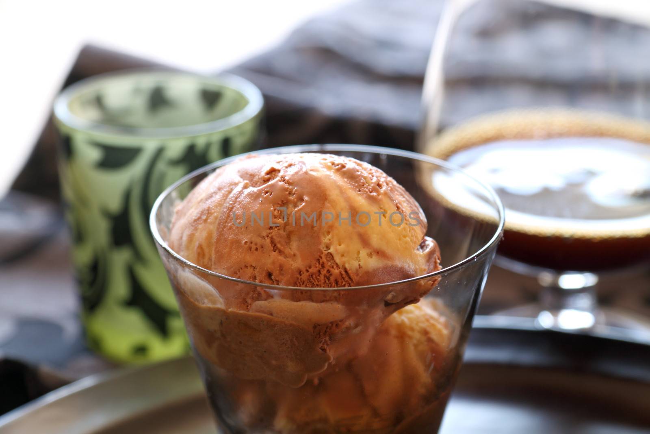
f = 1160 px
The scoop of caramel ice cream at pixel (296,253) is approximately 2.3 inches in width.
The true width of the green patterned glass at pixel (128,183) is 2.4 inches.
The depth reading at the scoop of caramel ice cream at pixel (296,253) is 10.2 inches.
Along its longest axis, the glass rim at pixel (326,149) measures 3.4 inches.
